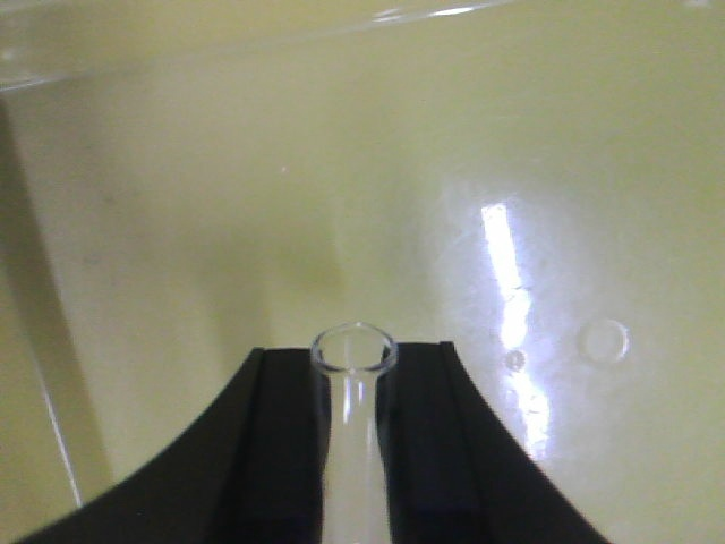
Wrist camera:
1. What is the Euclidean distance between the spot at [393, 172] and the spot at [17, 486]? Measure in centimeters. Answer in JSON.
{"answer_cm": 14}
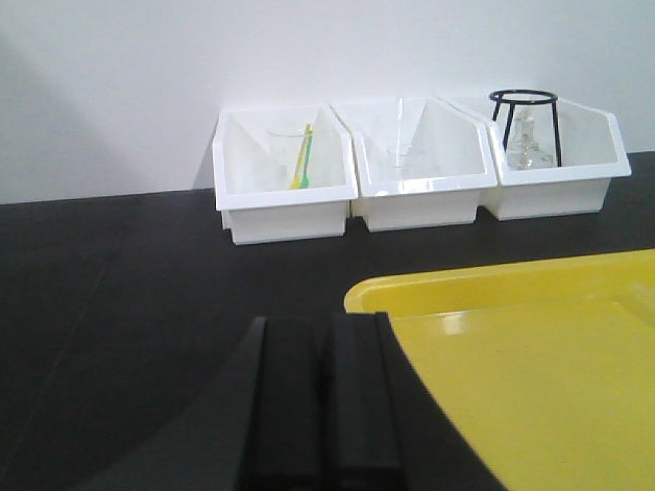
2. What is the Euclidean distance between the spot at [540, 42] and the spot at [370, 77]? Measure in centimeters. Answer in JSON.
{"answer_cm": 25}
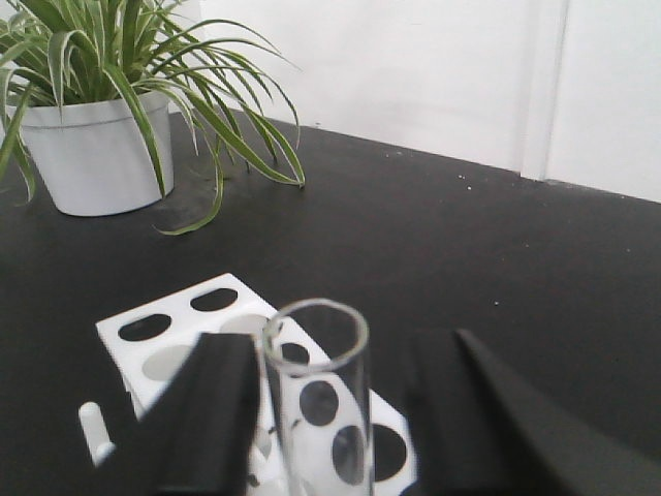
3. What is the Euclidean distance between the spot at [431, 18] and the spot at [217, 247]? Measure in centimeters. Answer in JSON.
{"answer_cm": 42}
